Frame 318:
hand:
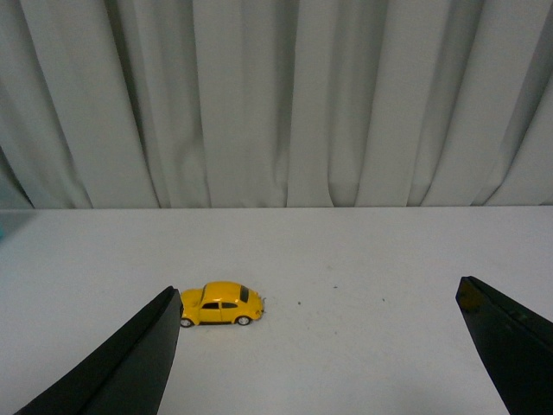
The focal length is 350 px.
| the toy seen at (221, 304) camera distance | 0.379 metres. |
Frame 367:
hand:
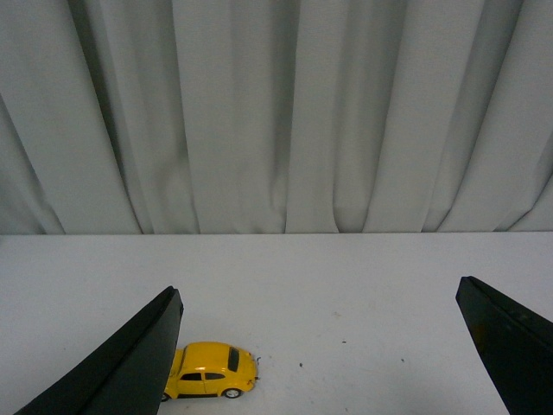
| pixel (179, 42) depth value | 0.385 metres. |
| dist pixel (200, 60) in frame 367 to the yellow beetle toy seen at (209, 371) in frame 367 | 0.331 metres. |
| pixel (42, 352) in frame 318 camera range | 0.386 metres. |
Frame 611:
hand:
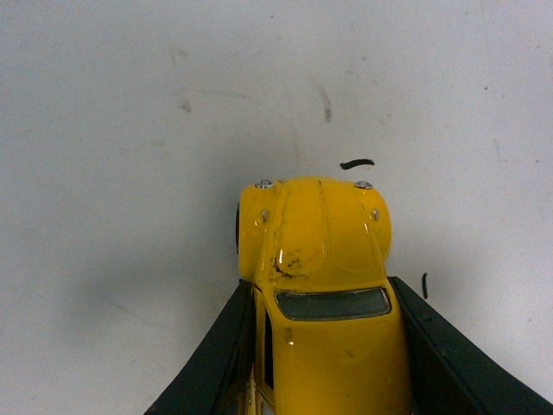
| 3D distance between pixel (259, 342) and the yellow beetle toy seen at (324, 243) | 0.029 metres. |
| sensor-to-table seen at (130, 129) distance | 0.115 metres. |
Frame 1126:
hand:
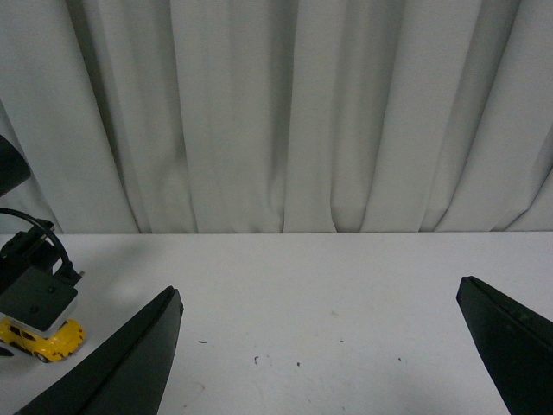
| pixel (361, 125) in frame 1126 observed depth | 0.454 metres. |
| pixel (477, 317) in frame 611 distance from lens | 0.135 metres. |
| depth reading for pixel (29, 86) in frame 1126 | 0.422 metres. |
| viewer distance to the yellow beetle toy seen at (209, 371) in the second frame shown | 0.311 metres. |
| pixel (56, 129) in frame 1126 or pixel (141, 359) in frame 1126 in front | Pixel (141, 359) in frame 1126. |
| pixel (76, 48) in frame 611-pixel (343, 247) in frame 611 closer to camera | Pixel (343, 247) in frame 611. |
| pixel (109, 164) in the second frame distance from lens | 0.497 metres. |
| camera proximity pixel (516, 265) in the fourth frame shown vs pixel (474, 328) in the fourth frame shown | Pixel (474, 328) in the fourth frame shown. |
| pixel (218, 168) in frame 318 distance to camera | 0.571 metres. |
